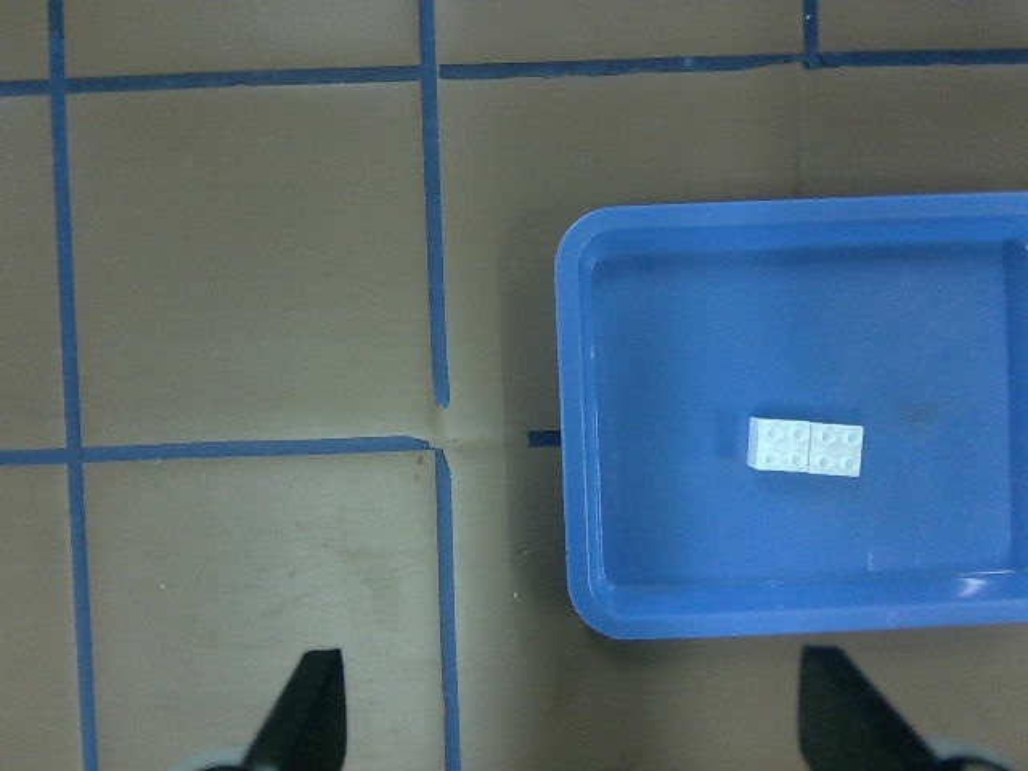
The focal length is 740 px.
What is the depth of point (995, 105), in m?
0.480
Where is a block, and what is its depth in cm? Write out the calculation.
Pixel: (779, 442)
Edges: (749, 443), (809, 447)
Apparent size = √((809 − 749)² + (447 − 443)²) = 60 px
Actual size ≈ 3.7 cm
Depth = focal length × actual size ÷ apparent size = 740 × 3.7 ÷ 60 = 45.6 cm
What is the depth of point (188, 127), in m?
0.481
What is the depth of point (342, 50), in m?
0.480
